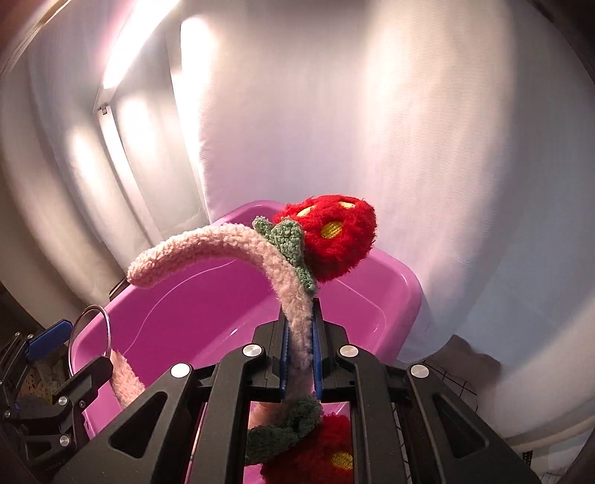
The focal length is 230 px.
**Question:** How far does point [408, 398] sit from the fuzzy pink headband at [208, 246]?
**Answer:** 10.9 centimeters

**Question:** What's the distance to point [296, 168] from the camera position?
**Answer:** 28.8 centimeters

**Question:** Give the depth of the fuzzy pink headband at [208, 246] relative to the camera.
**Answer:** 10.8 centimeters

